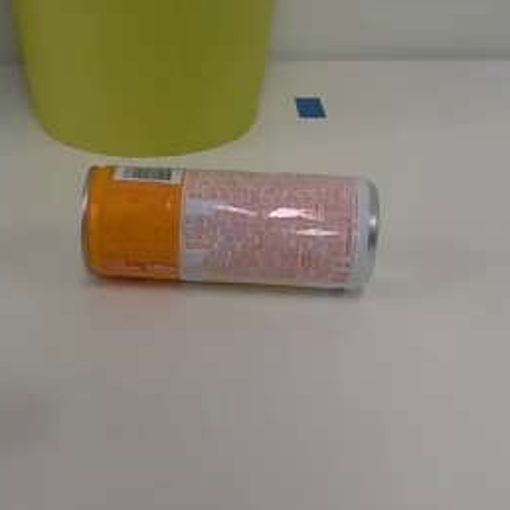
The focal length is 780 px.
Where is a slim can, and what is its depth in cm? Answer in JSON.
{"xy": [121, 222], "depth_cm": 35.0}
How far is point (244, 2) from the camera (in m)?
0.452
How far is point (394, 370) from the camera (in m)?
0.329
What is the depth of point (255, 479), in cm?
28.2
